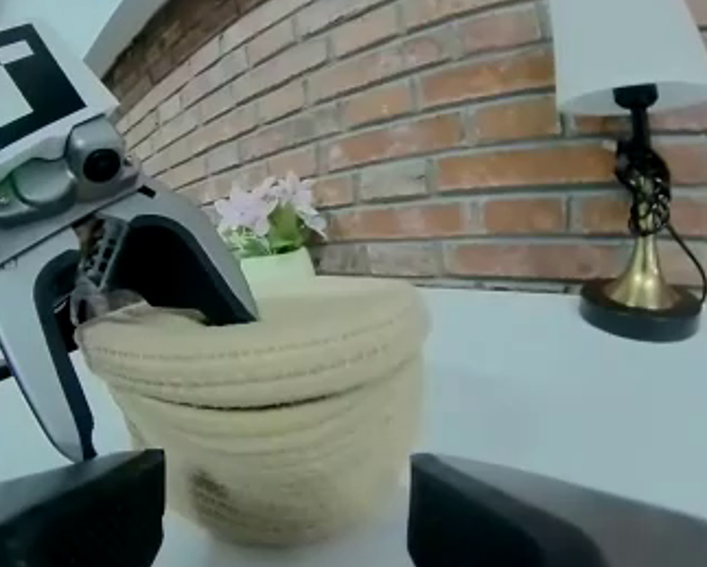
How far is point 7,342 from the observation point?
82 mm

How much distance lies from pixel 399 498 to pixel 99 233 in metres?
0.218

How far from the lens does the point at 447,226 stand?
1.600ft

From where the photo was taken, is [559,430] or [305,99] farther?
[305,99]

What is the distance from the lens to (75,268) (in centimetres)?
11.8

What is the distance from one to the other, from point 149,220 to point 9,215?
7.0cm

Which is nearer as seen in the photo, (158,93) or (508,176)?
(508,176)

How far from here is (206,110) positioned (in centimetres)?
65.2

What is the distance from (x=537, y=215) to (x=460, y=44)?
24.5cm

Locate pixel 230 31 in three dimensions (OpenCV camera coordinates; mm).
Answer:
(-224, -525, 559)

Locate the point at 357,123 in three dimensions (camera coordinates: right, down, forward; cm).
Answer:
(1.4, -25.2, 50.6)

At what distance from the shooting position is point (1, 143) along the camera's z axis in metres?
0.076

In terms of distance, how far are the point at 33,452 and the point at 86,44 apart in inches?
39.02

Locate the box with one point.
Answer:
[292,427]

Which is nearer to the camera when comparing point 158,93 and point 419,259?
point 419,259

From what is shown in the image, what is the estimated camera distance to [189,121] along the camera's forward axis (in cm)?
69.2

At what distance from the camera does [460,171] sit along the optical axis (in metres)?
0.457

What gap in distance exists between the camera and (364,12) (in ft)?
1.446
